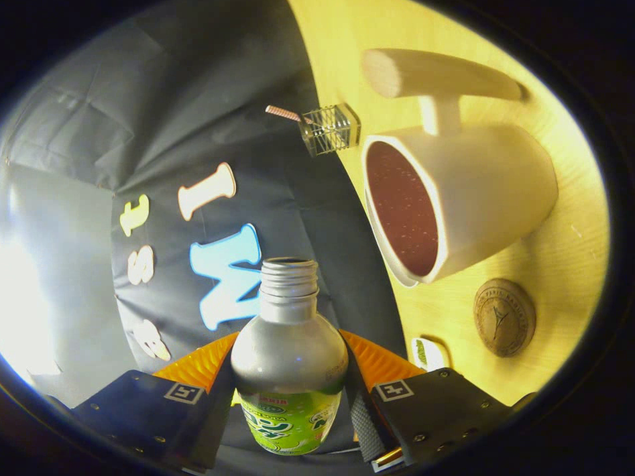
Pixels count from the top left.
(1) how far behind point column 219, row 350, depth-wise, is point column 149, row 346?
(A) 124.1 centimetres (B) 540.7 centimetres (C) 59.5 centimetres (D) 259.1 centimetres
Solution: (C) 59.5 centimetres
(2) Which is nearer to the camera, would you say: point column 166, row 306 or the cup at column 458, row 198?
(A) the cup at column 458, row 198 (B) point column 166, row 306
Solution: (A) the cup at column 458, row 198
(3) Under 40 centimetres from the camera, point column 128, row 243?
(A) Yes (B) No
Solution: (B) No
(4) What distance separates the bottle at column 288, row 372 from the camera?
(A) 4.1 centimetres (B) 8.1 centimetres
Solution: (B) 8.1 centimetres
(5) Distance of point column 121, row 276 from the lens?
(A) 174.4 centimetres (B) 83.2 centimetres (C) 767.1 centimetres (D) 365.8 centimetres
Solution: (B) 83.2 centimetres
